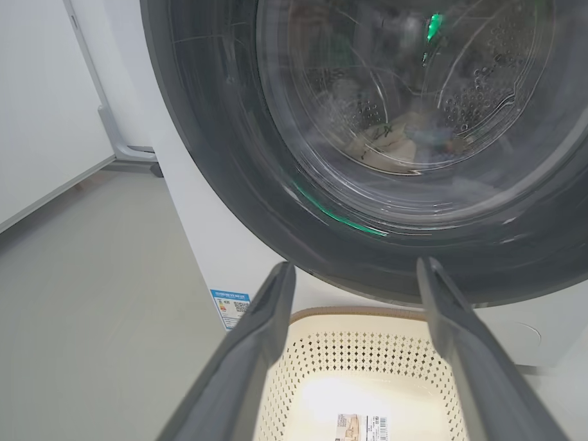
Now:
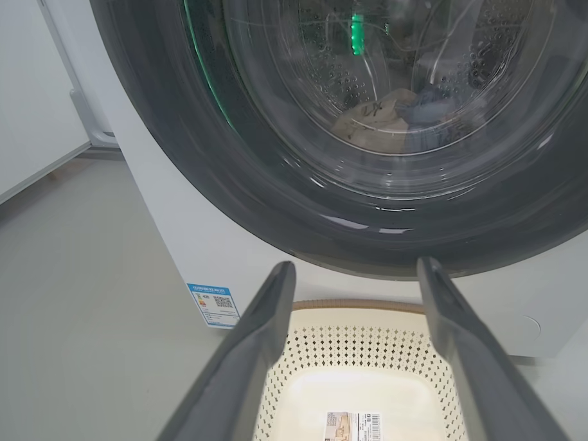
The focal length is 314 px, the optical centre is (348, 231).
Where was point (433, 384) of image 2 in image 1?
[438, 389]
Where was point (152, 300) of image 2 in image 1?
[173, 305]
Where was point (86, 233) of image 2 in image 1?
[111, 241]
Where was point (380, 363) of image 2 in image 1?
[388, 369]
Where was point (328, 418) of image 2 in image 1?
[338, 419]
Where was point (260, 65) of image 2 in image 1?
[285, 95]
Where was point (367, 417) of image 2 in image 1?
[376, 419]
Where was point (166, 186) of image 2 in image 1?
[196, 200]
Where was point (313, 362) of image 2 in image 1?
[325, 366]
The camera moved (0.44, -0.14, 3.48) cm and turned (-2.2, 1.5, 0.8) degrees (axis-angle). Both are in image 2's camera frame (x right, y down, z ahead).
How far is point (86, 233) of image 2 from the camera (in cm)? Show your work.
Same point in image 1: (111, 241)
Lens distortion: too large to triangulate
Depth by eye ≈ 75.2 cm
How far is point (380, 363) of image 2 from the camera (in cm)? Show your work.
Same point in image 1: (388, 369)
Lens distortion: small
Without the rotation = (388, 369) rotated by (2.2, -1.5, -0.8) degrees = (381, 354)
Shift in y = 354 - 363 = -9 px, too small to triangulate
Depth by eye ≈ 49.4 cm
